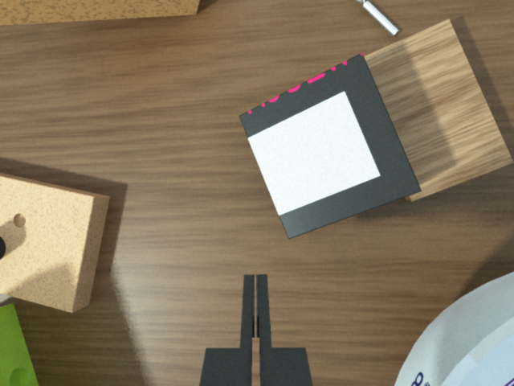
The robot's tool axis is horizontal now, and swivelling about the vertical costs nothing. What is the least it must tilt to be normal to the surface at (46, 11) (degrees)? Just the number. 0
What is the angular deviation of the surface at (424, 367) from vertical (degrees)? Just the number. 6
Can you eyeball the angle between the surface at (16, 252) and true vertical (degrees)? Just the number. 90
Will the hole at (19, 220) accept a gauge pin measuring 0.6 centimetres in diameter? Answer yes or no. yes
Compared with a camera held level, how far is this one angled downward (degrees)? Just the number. 82
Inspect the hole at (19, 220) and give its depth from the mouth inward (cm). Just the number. 0.3
